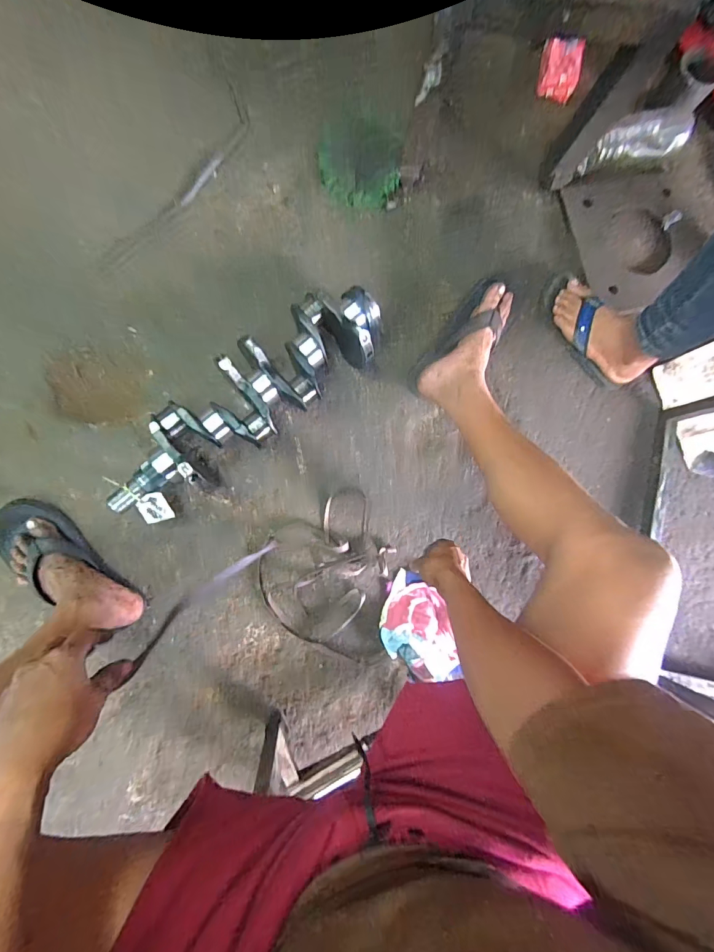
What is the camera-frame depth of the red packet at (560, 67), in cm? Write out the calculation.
Edge pixels: (566, 37), (555, 103)
Real size across the view ~ 14.6 cm
Apparent size = sqrt((566 - 555)**2 + (103 - 37)**2) = 67 px
Focal length ~ 390 px
Depth = focal length * real size / apparent size = 390 * 14.6 / 67 = 85.0 cm
